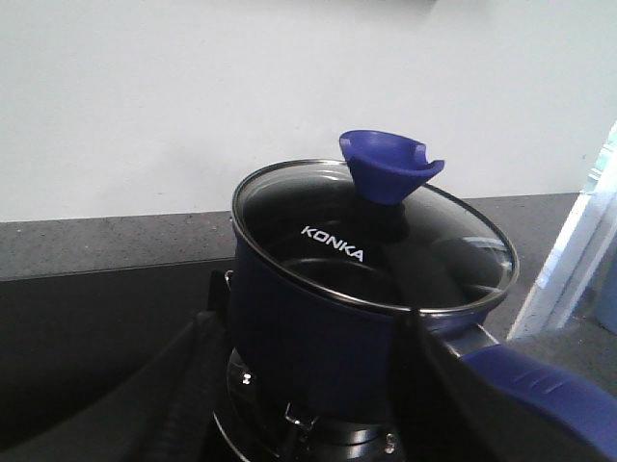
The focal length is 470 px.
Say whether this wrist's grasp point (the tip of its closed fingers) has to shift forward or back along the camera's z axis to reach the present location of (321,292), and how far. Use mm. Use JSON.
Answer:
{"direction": "forward", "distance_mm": 104}

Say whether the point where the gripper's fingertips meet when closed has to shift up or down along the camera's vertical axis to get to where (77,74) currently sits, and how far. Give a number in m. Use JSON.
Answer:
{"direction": "up", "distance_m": 0.155}

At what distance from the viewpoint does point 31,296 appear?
1.280 ft

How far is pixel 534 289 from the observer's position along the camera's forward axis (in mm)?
520

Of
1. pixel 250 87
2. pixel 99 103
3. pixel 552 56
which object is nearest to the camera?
pixel 99 103

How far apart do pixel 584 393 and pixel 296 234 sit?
0.141 metres

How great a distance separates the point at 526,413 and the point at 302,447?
254 millimetres

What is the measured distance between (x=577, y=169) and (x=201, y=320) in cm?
79.9

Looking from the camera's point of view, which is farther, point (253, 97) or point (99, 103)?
point (253, 97)

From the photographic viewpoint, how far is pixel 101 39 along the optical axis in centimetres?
41.8

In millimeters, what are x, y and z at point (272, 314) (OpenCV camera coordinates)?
(-19, 54, 250)

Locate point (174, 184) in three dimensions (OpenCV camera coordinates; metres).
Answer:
(-0.144, -0.030, 0.513)

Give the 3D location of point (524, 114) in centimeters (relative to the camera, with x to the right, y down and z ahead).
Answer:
(29.3, -13.3, 65.0)

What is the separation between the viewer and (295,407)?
263 millimetres

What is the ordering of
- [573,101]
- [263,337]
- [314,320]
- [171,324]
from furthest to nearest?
[573,101] → [171,324] → [263,337] → [314,320]

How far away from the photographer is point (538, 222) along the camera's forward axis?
2.162 ft

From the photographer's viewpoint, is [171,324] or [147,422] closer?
[147,422]

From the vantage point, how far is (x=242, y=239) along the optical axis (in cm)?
25.0

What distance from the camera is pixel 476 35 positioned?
1.829ft

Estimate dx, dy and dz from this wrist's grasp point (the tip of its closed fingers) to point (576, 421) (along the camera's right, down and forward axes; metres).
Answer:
(0.096, 0.042, 0.054)

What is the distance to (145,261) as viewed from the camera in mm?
452

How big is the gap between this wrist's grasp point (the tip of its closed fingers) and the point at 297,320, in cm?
12.5

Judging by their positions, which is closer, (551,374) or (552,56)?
(551,374)

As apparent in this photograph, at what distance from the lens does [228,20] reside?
1.475ft

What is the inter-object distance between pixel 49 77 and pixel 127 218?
157mm

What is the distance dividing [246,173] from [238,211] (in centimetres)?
27.4

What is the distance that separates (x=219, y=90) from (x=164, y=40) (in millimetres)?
68
